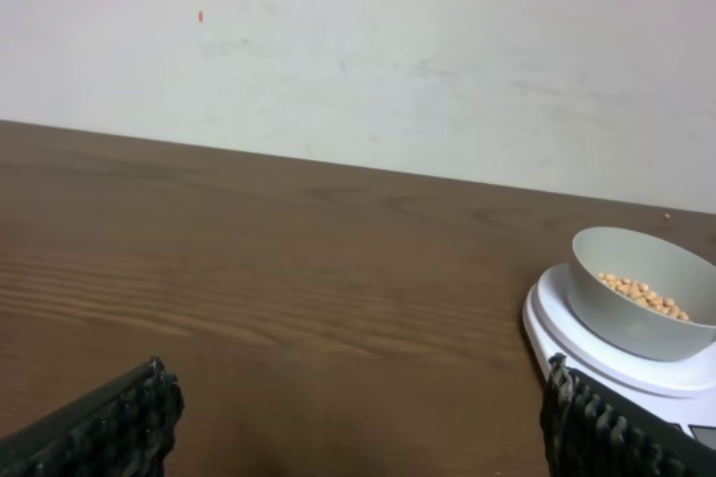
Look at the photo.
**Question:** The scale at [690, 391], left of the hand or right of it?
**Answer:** right

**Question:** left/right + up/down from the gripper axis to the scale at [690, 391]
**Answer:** 22.2 centimeters to the right, 15.0 centimeters down

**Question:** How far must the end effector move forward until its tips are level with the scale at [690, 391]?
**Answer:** 14.6 centimeters

